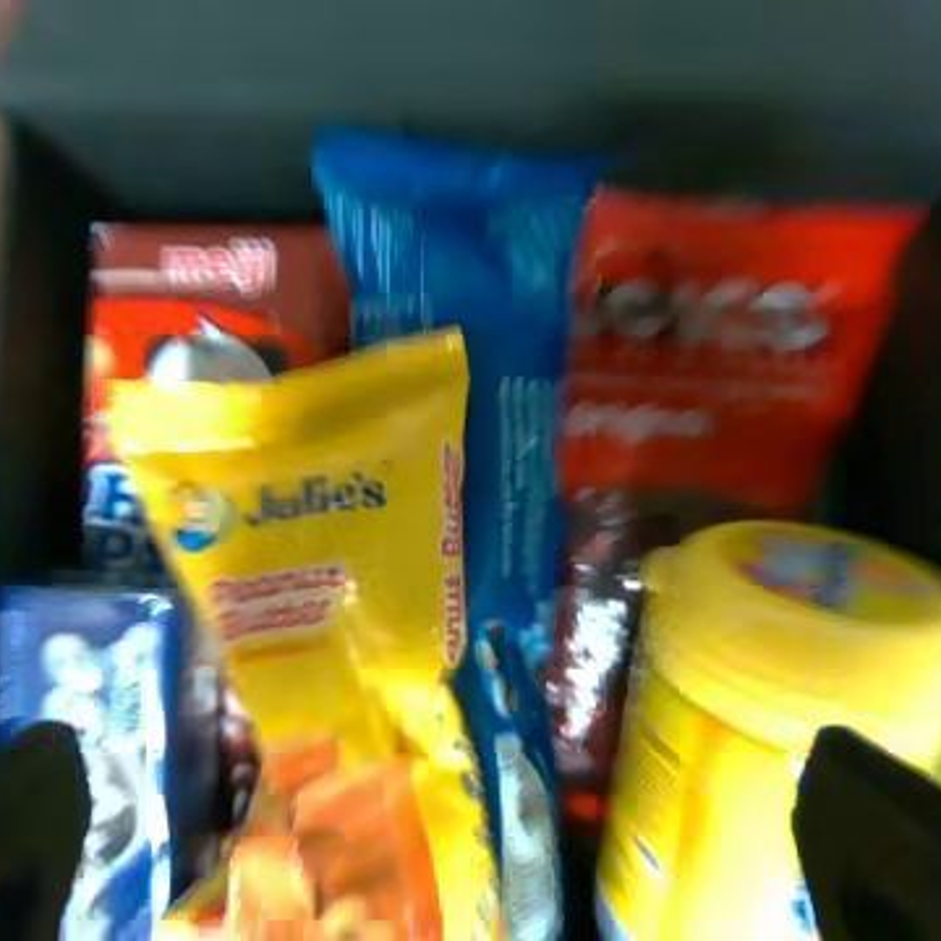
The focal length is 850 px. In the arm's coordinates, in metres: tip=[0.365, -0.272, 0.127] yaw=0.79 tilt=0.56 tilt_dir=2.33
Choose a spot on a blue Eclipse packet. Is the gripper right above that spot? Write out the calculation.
Blue Eclipse packet: pixel (77, 693)
Spot straight below the gripper: (423, 705)
Gap right in the image ≈ -0.062 m
Gap up in the image ≈ -0.001 m
Image right, in the arm's axes = (cos(yaw), sin(yaw)) = (cos(0.79), sin(0.79)) = (0.704, 0.710)
Image up, in the arm's axes = (-sin(yaw), cos(yaw)) = (-0.710, 0.704)
Move = gap right × image right + gap up × image up = -0.062 × (0.704, 0.710) + (-0.001) × (-0.710, 0.704) = (-0.043, -0.045) m
Target = tip + move = (0.365, -0.272) + (-0.043, -0.045) = (0.322, -0.317) m
Length of the move = √((-0.043)² + (-0.045)²) = 0.062 m
Lined up (within 0.02 m)? 0.062 ≥ 0.02, so no
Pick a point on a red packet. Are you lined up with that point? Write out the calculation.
Red packet: pixel (717, 341)
Spot straight below the gripper: (423, 705)
Gap right in the image ≈ 0.064 m
Gap up in the image ≈ 0.072 m
Image right, in the arm's axes = (cos(yaw), sin(yaw)) = (cos(0.79), sin(0.79)) = (0.704, 0.710)
Image up, in the arm's axes = (-sin(yaw), cos(yaw)) = (-0.710, 0.704)
Move = gap right × image right + gap up × image up = 0.064 × (0.704, 0.710) + 0.072 × (-0.710, 0.704) = (-0.006, 0.096) m
Target = tip + move = (0.365, -0.272) + (-0.006, 0.096) = (0.359, -0.176) m
Length of the move = √((-0.006)² + 0.096²) = 0.096 m
Lined up (within 0.02 m)? 0.096 ≥ 0.02, so no
